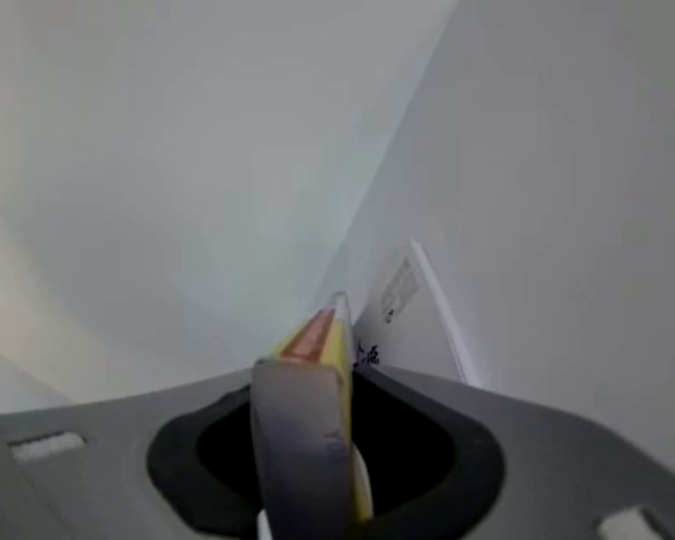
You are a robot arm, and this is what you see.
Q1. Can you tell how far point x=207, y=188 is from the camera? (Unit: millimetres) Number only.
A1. 419

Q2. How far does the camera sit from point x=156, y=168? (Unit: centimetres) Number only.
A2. 38.1

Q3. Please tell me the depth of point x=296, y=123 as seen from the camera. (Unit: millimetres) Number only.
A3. 343

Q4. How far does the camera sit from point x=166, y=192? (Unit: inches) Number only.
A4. 16.4

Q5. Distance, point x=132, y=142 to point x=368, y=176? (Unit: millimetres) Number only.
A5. 421

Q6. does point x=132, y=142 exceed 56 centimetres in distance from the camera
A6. Nope

